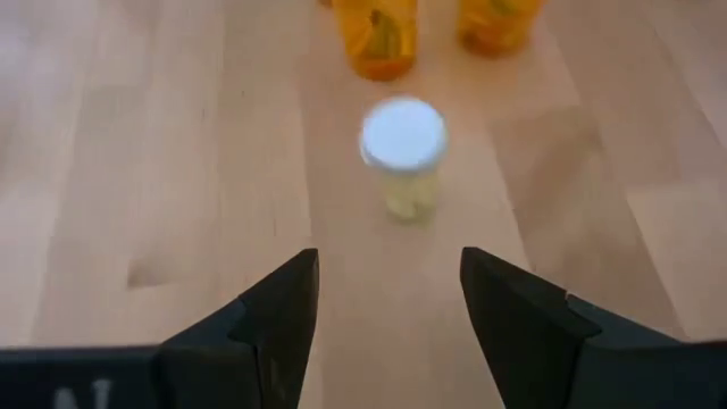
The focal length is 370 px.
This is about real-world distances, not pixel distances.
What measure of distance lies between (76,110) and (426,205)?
0.719ft

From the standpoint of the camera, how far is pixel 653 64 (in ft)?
0.585

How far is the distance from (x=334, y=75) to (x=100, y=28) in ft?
0.575

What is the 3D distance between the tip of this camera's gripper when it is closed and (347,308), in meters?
0.057

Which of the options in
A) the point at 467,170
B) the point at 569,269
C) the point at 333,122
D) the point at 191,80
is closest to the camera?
the point at 569,269

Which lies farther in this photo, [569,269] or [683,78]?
[683,78]

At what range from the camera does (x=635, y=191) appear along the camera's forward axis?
157mm

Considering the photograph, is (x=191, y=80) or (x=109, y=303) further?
(x=191, y=80)

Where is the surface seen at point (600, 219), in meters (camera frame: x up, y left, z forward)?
(-0.006, -0.100, 0.155)

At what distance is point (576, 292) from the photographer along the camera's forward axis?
14.6cm

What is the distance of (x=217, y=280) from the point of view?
0.170 metres

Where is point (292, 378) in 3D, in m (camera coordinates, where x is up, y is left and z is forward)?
(-0.036, 0.015, 0.076)

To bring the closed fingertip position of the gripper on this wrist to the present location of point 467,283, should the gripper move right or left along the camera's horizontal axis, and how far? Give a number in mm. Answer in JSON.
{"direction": "right", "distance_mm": 19}

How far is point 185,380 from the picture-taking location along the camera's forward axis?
0.037 meters

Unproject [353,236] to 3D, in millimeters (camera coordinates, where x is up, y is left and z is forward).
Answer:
(-15, 5, 168)

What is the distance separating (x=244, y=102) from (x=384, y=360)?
153mm

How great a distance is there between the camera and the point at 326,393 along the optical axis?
0.146 metres

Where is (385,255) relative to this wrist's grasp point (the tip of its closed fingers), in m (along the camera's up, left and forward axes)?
(-0.004, 0.001, 0.054)

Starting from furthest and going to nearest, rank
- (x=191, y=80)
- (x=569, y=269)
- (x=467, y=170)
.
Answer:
(x=191, y=80)
(x=467, y=170)
(x=569, y=269)

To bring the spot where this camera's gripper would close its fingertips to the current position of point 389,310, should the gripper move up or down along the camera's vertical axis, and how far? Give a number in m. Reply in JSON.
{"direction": "down", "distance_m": 0.026}

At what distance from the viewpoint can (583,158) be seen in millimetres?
166

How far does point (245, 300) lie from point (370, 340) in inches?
3.59

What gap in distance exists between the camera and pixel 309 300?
8.7 centimetres

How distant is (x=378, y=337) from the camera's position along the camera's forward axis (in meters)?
0.151

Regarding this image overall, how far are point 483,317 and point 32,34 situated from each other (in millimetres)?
342

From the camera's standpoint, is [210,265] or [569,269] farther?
[210,265]

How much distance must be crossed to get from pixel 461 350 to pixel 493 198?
6.7cm
